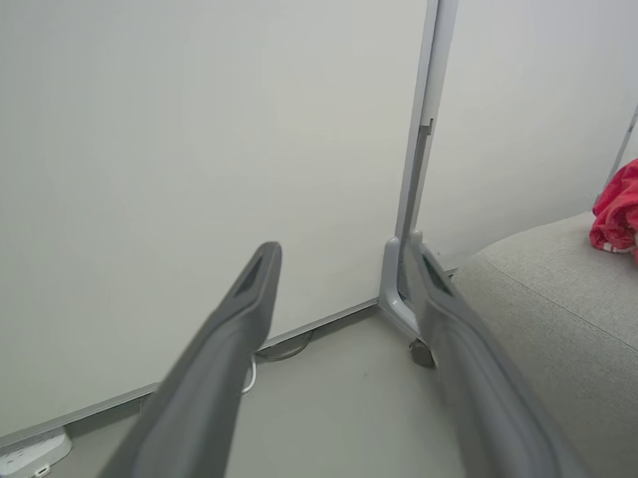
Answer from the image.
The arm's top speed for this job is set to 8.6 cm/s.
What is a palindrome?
A palindrome is a word or phrase that reads the same forwards and backwards, such as "level".
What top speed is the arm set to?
8.6 cm/s
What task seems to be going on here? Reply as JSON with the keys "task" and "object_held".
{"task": "unclear, the open gripper may be about to approach something", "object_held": null}
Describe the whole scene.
Two grey gripper fingers reach into view above a plain grey floor. White panels with a metal post and a wheeled foot stand behind them, and a power strip and some cable lie near the base. On the right is a grey padded seat with something red and crumpled on it.
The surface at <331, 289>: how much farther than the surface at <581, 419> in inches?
14.2in.
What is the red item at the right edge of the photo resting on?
The red item is resting on a rounded grey padded surface.
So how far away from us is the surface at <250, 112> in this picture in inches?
18.6in.
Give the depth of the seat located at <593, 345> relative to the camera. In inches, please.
13.3in.
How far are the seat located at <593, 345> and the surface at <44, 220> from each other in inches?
26.1in.
